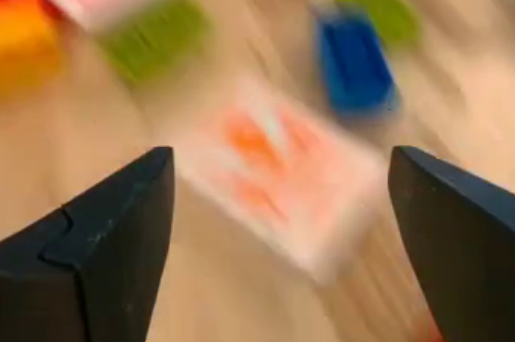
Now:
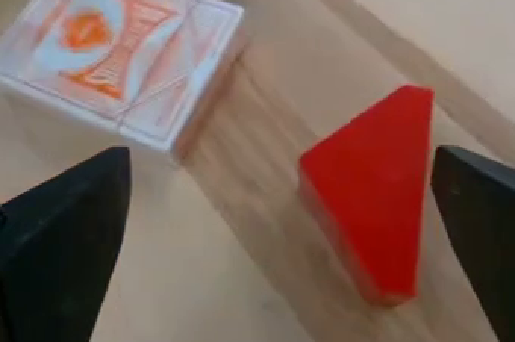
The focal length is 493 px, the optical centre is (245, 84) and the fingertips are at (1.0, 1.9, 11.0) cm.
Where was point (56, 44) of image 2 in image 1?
[224, 148]
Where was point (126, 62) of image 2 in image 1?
[281, 180]
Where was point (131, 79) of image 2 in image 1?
[284, 196]
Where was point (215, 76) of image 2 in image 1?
[353, 213]
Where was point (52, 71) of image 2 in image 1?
[217, 170]
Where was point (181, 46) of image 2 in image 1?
[327, 177]
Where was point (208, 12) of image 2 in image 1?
[356, 156]
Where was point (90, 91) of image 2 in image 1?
[247, 196]
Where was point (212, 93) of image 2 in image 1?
[347, 225]
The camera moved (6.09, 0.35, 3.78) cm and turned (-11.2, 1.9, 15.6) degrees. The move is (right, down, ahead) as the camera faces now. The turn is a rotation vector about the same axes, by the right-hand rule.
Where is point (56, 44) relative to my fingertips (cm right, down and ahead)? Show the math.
Same point in image 1: (224, 148)
Lens distortion: small
Without the rotation = (224, 148) rotated by (11.2, -1.9, -15.6) degrees = (213, 58)
Disparity in x = 213 − 56 = 157 px
Pixels from centre = 213 − 245 = -32 px
Depth = (focal length × move right − pixels from centre × move ahead) ÷ disparity = (493 × 6.09 − (-32) × 3.78) ÷ 157 = (3002.37 − (-120.96)) ÷ 157 = 3123.33 ÷ 157 = 19.9 cm
Right of the camera = (x − centre x) × depth ÷ focal length = (56 − 245) × 19.9 ÷ 493 = -7.6 cm
Down from the camera = (y − centre y) × depth ÷ focal length = (44 − 84) × 19.9 ÷ 493 = -1.6 cm
From the fingertips = (right, down, depth) − fingertips = (-7.6, -1.6, 19.9) − (1.0, 1.9, 11.0) = (-8.6, -3.5, 8.9) cm
Between the fingers? no
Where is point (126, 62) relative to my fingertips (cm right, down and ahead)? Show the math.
Same point in image 1: (281, 180)
Lens distortion: small
Without the rotation = (281, 180) rotated by (11.2, -1.9, -15.6) degrees = (275, 73)
Disparity in x = 275 − 126 = 149 px
Pixels from centre = 275 − 245 = 30 px
Depth = (focal length × move right − pixels from centre × move ahead) ÷ disparity = (493 × 6.09 − 30 × 3.78) ÷ 149 = (3002.37 − 113.4) ÷ 149 = 2888.97 ÷ 149 = 19.4 cm
Right of the camera = (x − centre x) × depth ÷ focal length = (126 − 245) × 19.4 ÷ 493 = -4.7 cm
Down from the camera = (y − centre y) × depth ÷ focal length = (62 − 84) × 19.4 ÷ 493 = -0.9 cm
From the fingertips = (right, down, depth) − fingertips = (-4.7, -0.9, 19.4) − (1.0, 1.9, 11.0) = (-5.7, -2.8, 8.4) cm
Between the fingers? no
